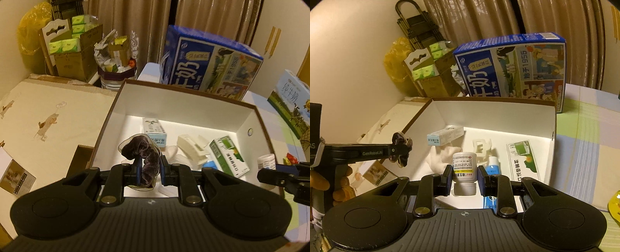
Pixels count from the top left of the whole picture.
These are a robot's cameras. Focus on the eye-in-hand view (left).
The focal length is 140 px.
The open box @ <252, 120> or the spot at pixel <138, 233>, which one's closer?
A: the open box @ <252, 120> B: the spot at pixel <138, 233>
B
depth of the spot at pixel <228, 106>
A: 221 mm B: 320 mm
B
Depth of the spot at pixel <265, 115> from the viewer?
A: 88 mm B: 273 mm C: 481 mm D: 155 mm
C
